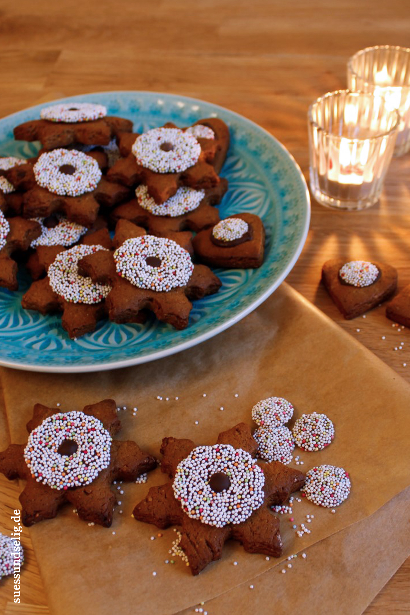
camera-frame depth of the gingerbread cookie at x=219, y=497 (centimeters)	44.0
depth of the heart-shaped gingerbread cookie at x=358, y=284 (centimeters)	53.9
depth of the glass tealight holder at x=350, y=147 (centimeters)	56.7
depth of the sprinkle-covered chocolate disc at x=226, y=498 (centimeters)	43.9
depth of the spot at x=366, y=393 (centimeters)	49.1
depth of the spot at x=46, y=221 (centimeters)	56.0
